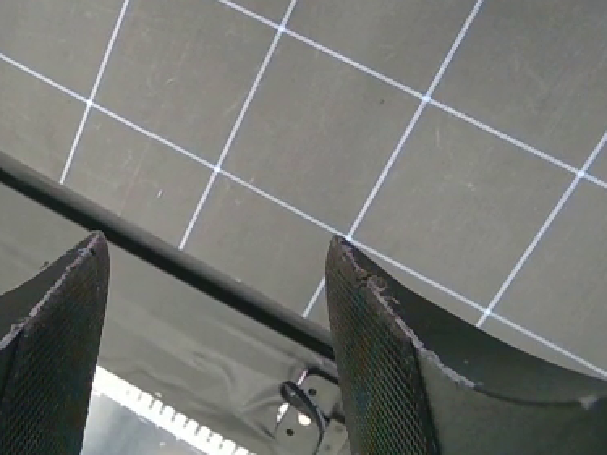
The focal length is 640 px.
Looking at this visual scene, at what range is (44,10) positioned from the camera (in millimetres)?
434

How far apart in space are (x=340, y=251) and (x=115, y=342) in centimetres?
41.5

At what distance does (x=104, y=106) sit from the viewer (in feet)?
1.474

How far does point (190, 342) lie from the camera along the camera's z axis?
0.494m

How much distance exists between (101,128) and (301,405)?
0.256 meters

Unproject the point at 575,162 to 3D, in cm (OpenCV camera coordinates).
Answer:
(16.6, -4.1, 40.8)

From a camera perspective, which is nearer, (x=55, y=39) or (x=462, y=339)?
(x=462, y=339)

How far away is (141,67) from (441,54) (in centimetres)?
20.4

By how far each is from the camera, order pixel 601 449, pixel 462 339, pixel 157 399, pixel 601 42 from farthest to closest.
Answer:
pixel 157 399, pixel 601 42, pixel 462 339, pixel 601 449

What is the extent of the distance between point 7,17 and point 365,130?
278 millimetres

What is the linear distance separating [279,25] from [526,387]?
0.377 metres

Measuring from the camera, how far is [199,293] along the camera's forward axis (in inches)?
18.94

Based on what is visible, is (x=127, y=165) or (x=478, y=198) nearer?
(x=478, y=198)

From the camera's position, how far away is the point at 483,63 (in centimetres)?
39.8

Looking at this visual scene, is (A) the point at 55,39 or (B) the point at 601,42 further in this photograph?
(A) the point at 55,39

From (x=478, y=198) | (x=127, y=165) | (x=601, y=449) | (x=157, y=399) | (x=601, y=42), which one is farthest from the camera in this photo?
(x=157, y=399)

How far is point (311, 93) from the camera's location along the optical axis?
1.382 ft

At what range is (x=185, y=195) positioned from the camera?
0.461 metres

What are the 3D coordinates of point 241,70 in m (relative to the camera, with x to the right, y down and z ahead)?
(-0.042, -0.107, 0.424)

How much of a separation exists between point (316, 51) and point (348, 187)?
0.308 feet

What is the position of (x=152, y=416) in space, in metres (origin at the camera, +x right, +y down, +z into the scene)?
(-0.124, 0.155, 0.523)

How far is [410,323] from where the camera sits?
9.7cm

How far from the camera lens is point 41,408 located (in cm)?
9.3
